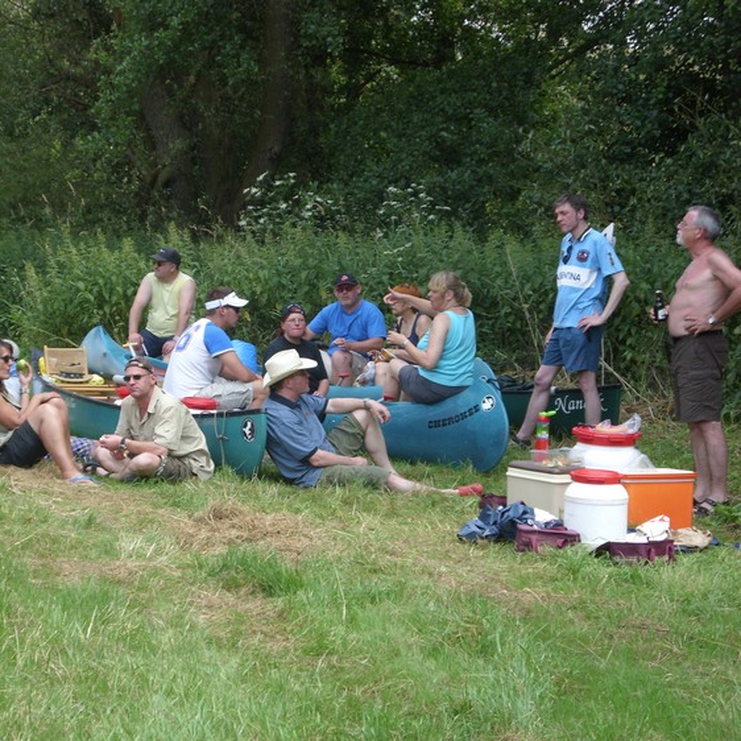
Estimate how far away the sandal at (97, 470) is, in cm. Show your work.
Edge pixels: (81, 466), (111, 473)
True span ≈ 19.3 cm
Apparent span = √((111 - 81)² + (473 - 466)²) = 31 px
Focal length ≈ 2790 px
Distance from the camera = focal length × true span / apparent span = 2790 × 19.3 / 31 = 1737.0 cm
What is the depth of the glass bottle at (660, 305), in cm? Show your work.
Edge pixels: (657, 289), (660, 321)
True span ≈ 18.8 cm
Apparent span = √((660 - 657)² + (321 - 289)²) = 32 px
Distance from the camera = focal length × true span / apparent span = 2790 × 18.8 / 32 = 1639.1 cm
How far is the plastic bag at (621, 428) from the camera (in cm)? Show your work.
Edge pixels: (595, 429), (641, 418)
True span ≈ 26.7 cm
Apparent span = √((641 - 595)² + (429 - 418)²) = 47 px
Distance from the camera = focal length × true span / apparent span = 2790 × 26.7 / 47 = 1585.0 cm
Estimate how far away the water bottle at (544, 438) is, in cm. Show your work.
Edge pixels: (545, 410), (539, 460)
True span ≈ 27.9 cm
Apparent span = √((545 - 539)² + (460 - 410)²) = 50 px
Distance from the camera = focal length × true span / apparent span = 2790 × 27.9 / 50 = 1556.8 cm
